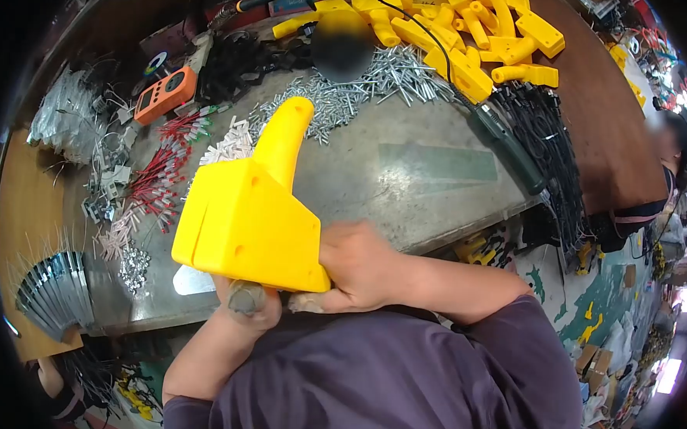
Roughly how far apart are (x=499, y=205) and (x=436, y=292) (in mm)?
210

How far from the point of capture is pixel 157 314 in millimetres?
277

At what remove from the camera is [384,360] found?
18.2 centimetres

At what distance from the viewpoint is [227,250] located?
0.095 meters

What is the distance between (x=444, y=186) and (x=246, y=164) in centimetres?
29.7

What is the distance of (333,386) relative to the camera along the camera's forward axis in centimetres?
16.4

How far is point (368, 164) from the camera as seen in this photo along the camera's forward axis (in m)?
0.327

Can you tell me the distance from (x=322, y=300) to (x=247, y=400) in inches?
5.21

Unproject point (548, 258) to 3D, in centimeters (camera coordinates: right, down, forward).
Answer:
(141.0, 29.9, 117.1)

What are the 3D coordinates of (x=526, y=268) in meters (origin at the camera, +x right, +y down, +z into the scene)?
(1.157, 0.336, 1.155)

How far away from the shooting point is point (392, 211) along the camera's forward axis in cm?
31.8

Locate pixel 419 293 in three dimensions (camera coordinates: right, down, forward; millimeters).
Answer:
(77, 82, 227)

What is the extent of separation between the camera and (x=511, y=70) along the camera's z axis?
0.311m

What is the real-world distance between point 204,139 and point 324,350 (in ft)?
1.127

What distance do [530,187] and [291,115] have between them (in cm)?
39.9

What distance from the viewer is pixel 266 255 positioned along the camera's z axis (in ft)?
0.433

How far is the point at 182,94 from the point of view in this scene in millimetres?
276
